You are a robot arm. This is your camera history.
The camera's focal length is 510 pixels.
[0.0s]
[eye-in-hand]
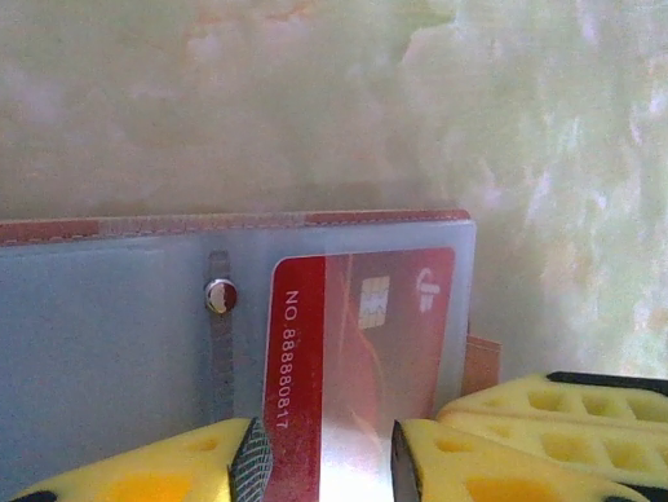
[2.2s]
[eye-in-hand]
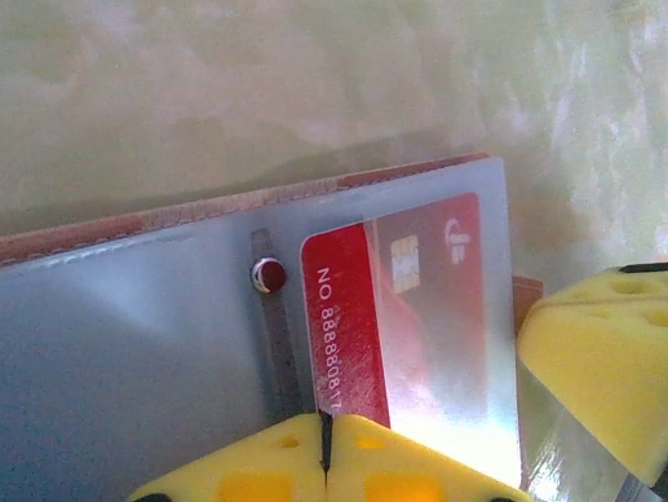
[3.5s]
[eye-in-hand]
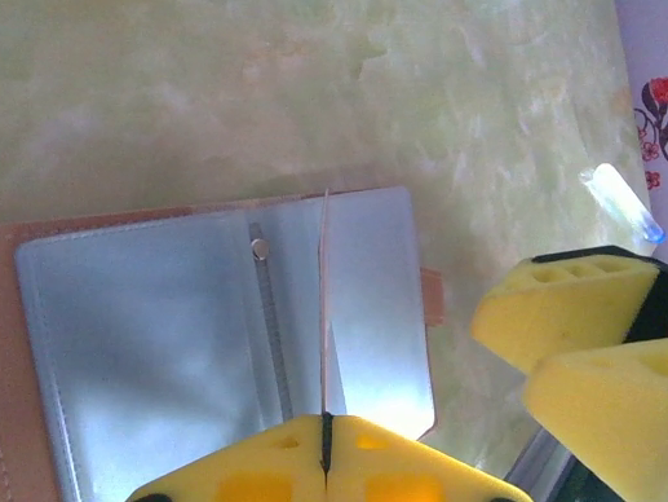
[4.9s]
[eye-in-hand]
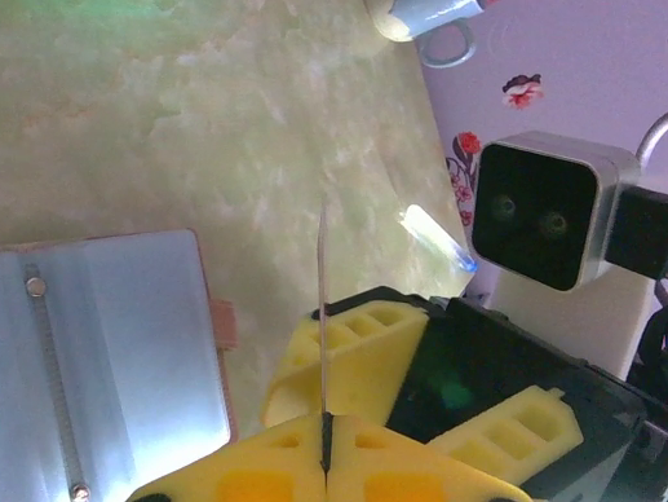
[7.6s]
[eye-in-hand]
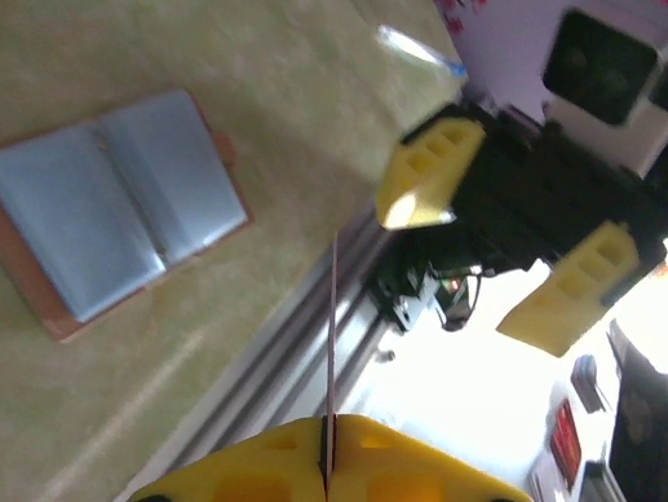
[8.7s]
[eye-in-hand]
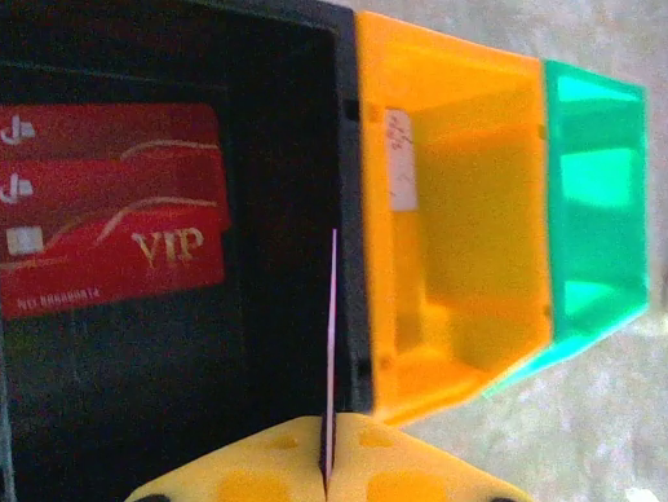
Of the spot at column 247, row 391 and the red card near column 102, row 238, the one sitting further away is the spot at column 247, row 391.
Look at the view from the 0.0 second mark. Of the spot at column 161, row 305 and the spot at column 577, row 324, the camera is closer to the spot at column 161, row 305.
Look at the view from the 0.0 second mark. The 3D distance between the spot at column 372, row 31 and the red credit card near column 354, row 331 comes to 7 cm.
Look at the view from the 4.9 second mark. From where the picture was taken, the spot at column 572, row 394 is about 14 cm away.
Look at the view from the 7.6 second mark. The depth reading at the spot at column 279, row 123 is 41 cm.
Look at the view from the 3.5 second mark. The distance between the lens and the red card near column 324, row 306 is 16 cm.
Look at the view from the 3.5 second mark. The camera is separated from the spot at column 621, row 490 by 12 cm.
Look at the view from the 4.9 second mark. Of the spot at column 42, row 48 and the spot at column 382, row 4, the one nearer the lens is the spot at column 42, row 48.
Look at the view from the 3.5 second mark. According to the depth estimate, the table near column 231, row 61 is 16 cm from the camera.
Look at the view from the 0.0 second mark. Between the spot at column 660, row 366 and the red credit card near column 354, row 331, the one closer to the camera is the red credit card near column 354, row 331.
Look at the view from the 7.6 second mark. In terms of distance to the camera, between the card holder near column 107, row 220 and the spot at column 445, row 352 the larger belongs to the spot at column 445, row 352.
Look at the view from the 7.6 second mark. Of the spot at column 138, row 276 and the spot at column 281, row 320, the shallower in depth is the spot at column 138, row 276.
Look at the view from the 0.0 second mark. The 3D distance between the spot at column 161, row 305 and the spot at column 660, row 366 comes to 29 cm.
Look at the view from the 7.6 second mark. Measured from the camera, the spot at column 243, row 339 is 35 cm away.
